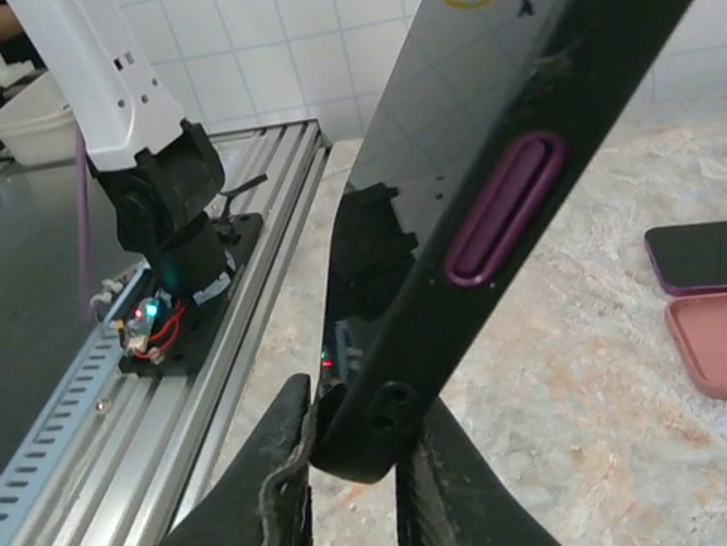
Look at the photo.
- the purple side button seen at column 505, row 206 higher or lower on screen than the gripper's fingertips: Higher
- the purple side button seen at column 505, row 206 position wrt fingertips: Right by 1 cm, up by 5 cm and back by 2 cm
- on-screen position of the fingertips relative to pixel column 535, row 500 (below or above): Above
